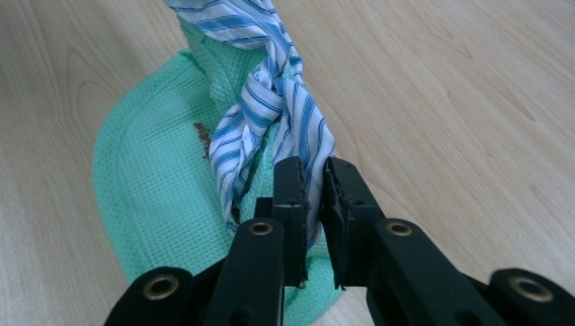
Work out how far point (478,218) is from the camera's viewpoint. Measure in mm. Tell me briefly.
Looking through the camera, point (478,218) is about 192 mm away.
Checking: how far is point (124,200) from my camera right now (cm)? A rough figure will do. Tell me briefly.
The z-distance from the camera to point (124,200) is 16 cm.
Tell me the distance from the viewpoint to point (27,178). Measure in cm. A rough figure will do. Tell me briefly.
The camera sees point (27,178) at a depth of 16 cm.
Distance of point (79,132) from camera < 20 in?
Yep.
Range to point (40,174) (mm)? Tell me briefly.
Point (40,174) appears at a camera distance of 162 mm.
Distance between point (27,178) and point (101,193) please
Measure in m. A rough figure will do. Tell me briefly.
A straight line from point (27,178) to point (101,193) would be 0.04 m long.
